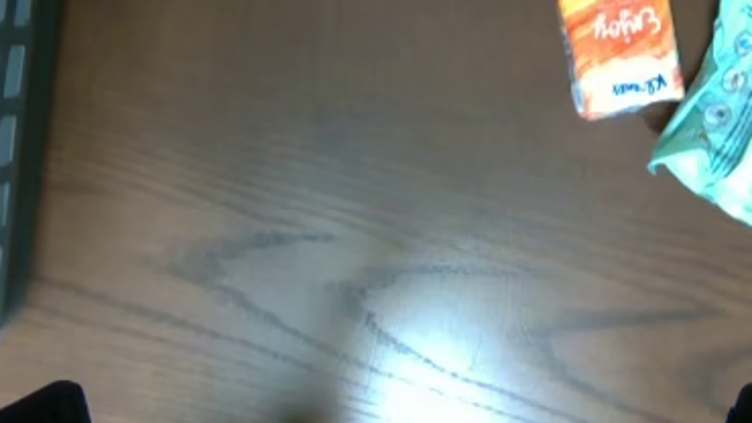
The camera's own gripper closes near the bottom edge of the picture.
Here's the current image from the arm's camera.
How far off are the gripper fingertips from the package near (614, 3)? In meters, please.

Roughly 0.269 metres.

